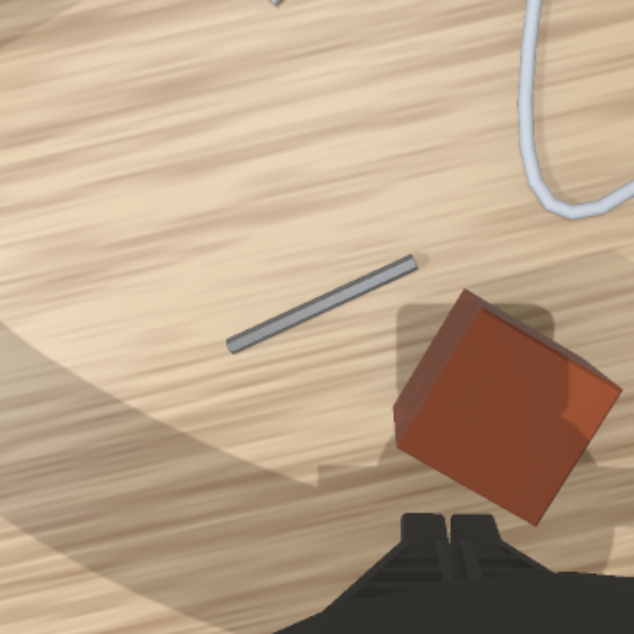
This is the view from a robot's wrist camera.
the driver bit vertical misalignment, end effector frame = Up by 3.2 cm.
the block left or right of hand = Right.
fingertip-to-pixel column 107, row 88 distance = 23.2 cm.
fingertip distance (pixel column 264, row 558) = 19.9 cm.
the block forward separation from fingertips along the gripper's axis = 11.7 cm.
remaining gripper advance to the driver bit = 16.3 cm.
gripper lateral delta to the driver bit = Left by 3.8 cm.
